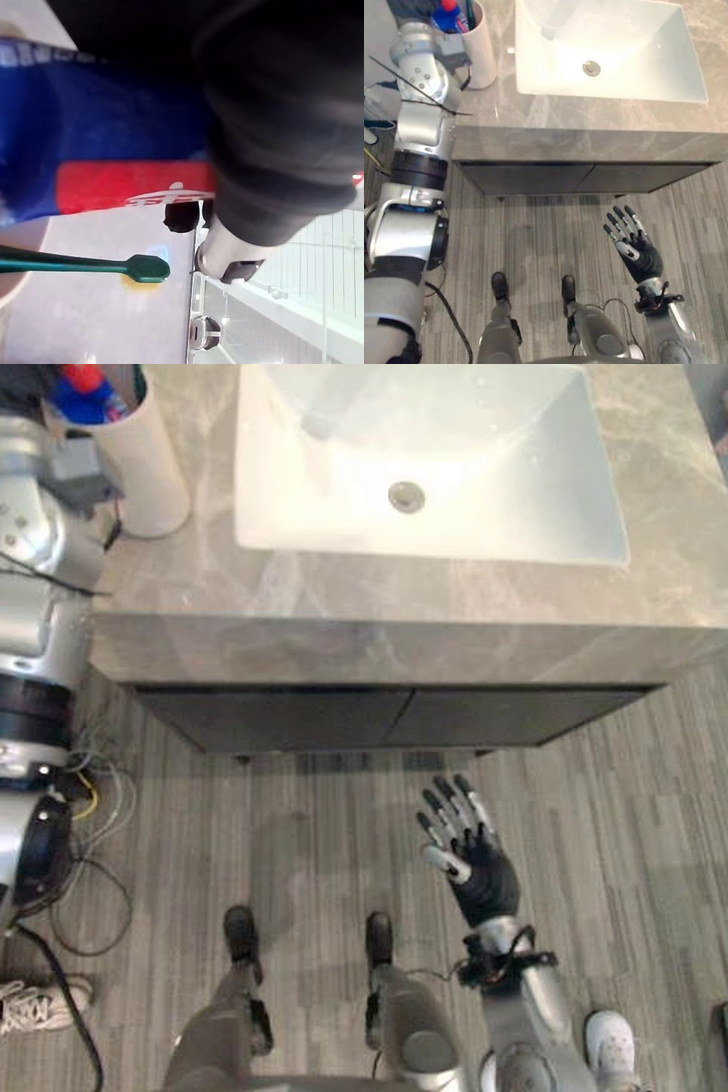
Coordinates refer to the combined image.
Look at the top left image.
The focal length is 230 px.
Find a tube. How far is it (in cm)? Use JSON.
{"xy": [91, 129], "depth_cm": 6.8}
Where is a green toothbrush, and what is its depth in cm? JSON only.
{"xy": [60, 264], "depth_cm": 10.5}
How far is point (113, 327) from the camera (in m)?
0.368
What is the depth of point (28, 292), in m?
0.332
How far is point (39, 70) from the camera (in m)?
0.062
